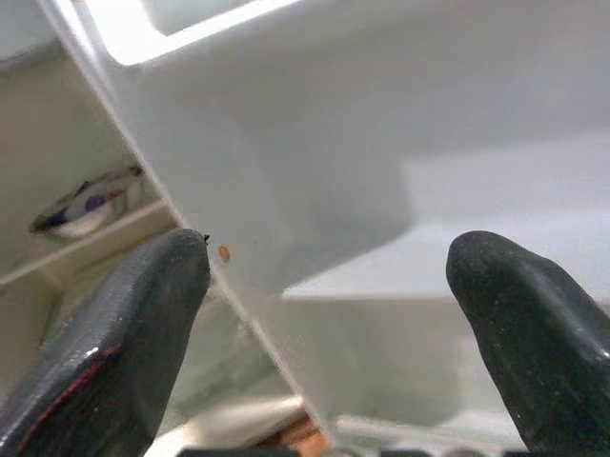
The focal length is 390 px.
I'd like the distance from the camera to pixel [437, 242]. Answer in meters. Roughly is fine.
Somewhere near 0.32 m.
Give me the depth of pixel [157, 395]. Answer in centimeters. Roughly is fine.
Maybe 7 cm.
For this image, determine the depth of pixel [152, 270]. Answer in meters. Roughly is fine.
Maybe 0.07 m.
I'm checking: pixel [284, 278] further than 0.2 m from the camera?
Yep
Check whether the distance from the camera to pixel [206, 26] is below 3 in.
Nope
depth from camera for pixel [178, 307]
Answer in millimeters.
82 mm, roughly.
